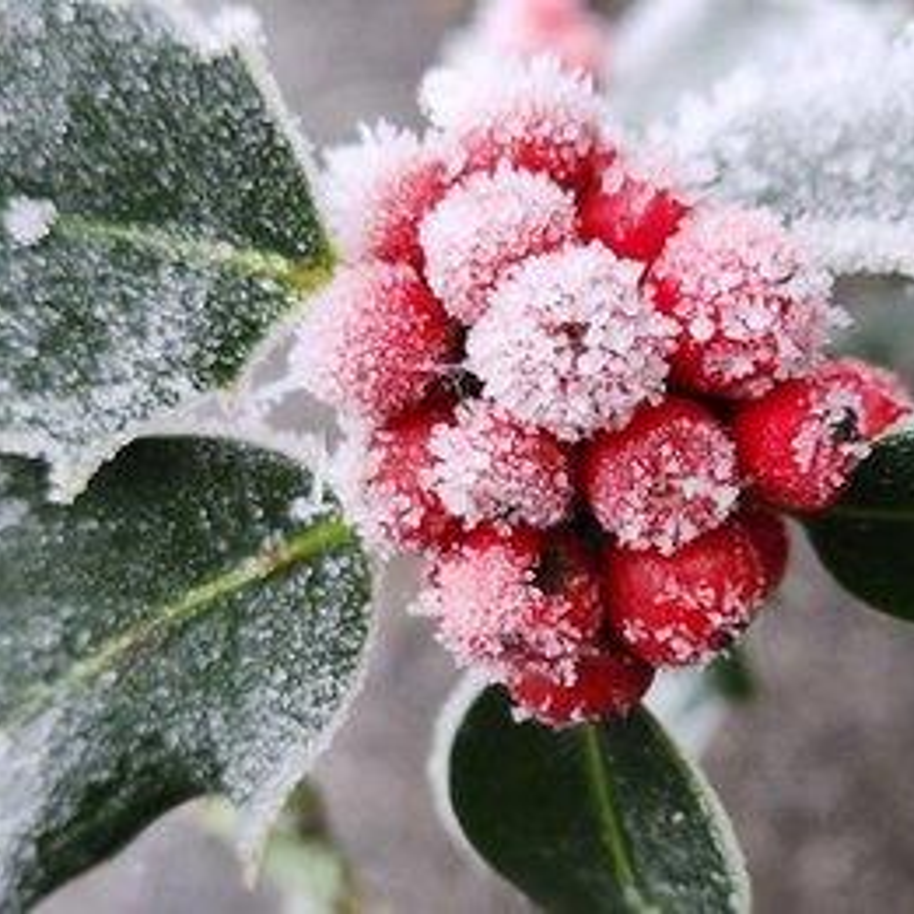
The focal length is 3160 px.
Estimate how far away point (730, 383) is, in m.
0.132
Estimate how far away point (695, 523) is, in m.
0.132
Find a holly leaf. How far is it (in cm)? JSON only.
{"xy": [75, 663], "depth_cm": 14.3}
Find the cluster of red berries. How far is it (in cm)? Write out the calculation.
Location: (579, 390)
Endpoints: (432, 82), (705, 656)
Apparent span = sqrt((705 - 432)^2 + (656 - 82)^2) = 636 px
True span ≈ 2.7 cm
Distance = focal length * true span / apparent span = 3160 * 2.7 / 636 = 13.4 cm
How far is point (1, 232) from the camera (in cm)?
13.7
